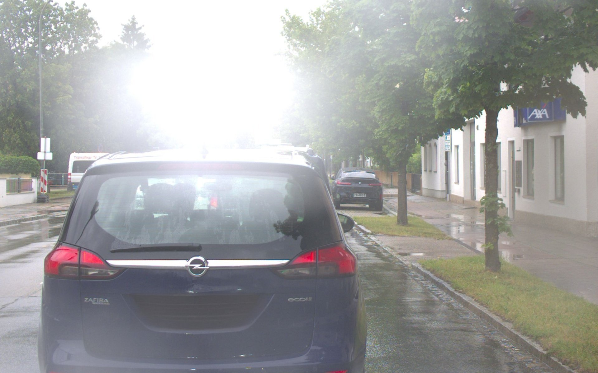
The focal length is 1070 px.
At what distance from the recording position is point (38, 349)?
5359 millimetres

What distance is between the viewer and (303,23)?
2234 inches

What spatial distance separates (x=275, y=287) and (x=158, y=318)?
1.96 feet

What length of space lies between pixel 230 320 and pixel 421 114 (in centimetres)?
2128

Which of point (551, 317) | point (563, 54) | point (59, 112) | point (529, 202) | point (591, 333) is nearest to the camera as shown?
point (591, 333)

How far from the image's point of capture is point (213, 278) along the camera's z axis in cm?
529

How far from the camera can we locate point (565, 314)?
1083cm

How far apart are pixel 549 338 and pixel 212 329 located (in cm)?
442

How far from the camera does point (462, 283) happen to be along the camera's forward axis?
13.2m

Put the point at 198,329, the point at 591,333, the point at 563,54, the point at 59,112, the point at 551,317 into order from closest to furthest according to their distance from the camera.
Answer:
1. the point at 198,329
2. the point at 591,333
3. the point at 551,317
4. the point at 563,54
5. the point at 59,112

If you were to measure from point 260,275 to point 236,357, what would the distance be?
421 mm

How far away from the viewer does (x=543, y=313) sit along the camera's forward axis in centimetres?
1067

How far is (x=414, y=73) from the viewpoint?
83.1ft

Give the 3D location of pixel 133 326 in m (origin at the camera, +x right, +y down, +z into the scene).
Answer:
(-0.82, 0.72, 5.33)

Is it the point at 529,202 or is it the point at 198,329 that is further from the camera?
the point at 529,202

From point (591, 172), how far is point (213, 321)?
1934 centimetres

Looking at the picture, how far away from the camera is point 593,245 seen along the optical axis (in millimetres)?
20829

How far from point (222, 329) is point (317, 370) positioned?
1.75 ft

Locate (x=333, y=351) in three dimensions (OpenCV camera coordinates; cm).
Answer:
(18, 85, 538)

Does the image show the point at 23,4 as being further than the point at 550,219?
Yes

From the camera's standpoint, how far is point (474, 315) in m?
11.5

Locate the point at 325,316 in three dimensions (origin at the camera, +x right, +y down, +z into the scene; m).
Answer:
(0.14, 0.67, 5.34)

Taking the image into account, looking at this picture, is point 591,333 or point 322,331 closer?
point 322,331
